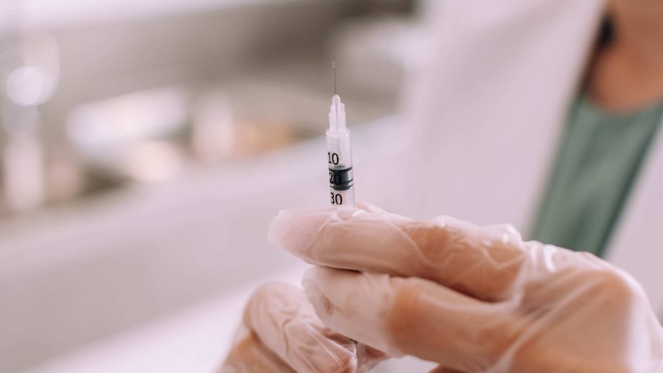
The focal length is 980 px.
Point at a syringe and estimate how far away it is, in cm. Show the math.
Position in the image: (339, 154)
Edges: (333, 64), (342, 204)
Apparent size = sqrt((342 - 333)^2 + (204 - 64)^2) = 140 px
Real size: about 4.0 cm
Depth = focal length * real size / apparent size = 980 * 4.0 / 140 = 28.0 cm
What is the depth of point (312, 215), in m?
0.269
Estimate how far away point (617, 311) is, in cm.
23.9
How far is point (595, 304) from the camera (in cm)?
24.0
